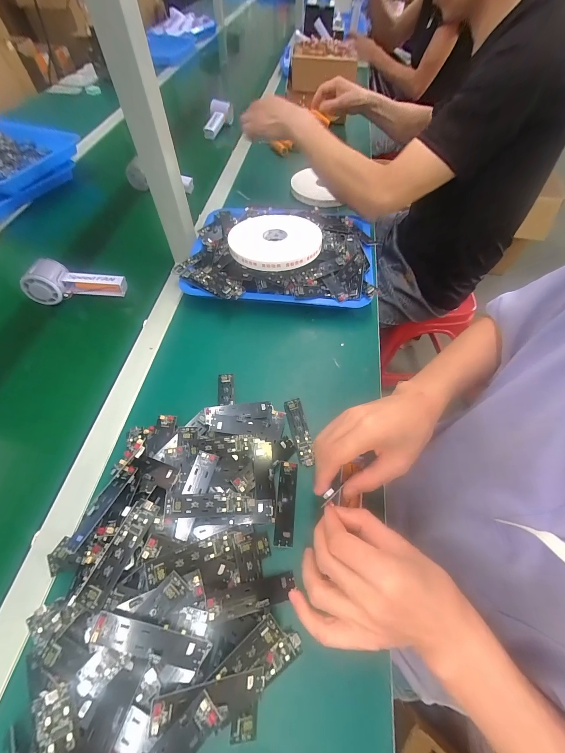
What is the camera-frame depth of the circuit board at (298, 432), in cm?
38.9
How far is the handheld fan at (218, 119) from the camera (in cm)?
87.8
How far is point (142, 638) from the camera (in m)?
0.235
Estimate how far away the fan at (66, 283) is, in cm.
50.3
